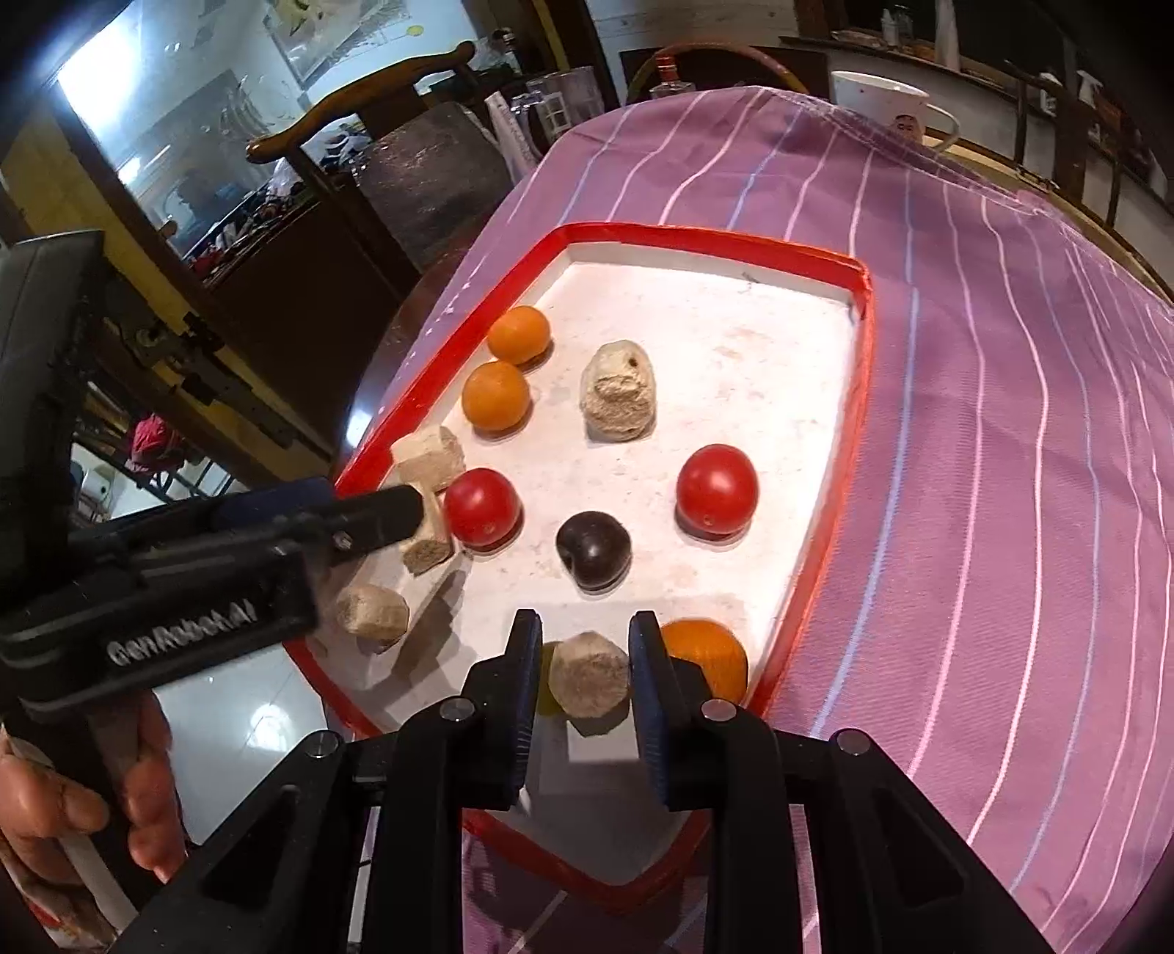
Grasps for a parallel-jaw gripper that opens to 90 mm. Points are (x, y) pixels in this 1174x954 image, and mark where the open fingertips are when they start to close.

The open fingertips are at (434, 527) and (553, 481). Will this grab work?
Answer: No

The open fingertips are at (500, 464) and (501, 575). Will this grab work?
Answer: Yes

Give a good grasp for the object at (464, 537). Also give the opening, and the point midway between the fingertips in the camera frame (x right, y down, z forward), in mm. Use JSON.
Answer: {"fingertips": [[485, 586], [503, 457]], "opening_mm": 62, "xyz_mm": [-37, 5, 191]}

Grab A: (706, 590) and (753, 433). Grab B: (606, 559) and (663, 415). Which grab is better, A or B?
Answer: A

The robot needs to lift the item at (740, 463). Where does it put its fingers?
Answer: [[651, 503], [785, 500]]

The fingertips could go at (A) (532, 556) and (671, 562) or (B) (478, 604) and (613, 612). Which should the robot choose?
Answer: A

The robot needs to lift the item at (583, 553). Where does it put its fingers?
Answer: [[547, 589], [652, 520]]

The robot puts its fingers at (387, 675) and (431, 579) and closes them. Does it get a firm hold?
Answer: No

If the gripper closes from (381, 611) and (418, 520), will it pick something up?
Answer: No

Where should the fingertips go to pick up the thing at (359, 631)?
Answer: [[367, 665], [403, 569]]

